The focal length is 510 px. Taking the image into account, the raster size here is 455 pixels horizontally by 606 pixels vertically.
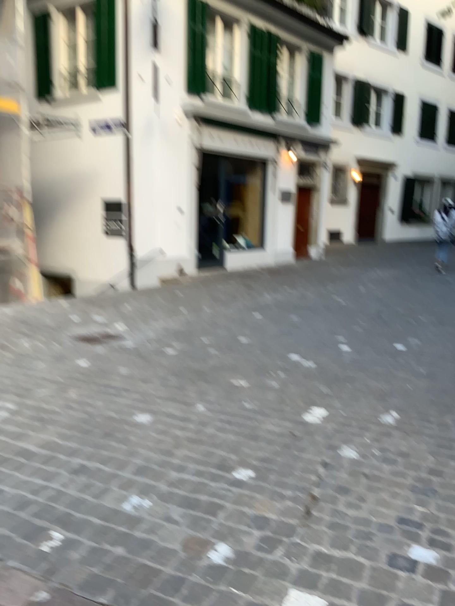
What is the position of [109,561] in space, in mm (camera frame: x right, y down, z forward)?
(-405, 913, 1743)

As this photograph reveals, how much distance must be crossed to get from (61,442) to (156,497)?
753mm

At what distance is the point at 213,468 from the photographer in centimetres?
236

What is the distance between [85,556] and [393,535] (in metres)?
1.12

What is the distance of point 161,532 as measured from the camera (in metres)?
1.89

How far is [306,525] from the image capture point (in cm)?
193

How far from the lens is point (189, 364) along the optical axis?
13.4ft

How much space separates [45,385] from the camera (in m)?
3.49

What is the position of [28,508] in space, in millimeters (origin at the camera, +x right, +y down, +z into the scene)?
(-801, 861, 2045)

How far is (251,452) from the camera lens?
2533 millimetres

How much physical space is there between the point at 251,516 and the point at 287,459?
1.70 feet

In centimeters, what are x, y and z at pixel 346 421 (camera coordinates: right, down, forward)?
(69, 73, 293)

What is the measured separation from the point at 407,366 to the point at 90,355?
2.64m

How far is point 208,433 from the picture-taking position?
9.04 feet

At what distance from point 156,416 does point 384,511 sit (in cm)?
142

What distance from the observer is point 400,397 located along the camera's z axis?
336 centimetres

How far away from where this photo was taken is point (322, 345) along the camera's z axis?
472 cm
